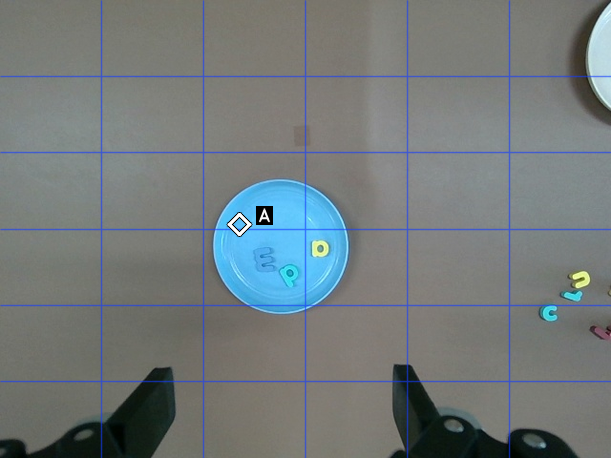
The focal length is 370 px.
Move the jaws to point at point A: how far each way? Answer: I'd say 9.2 cm to the left and 4.1 cm up.
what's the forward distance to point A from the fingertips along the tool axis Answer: Approximately 39.2 cm.
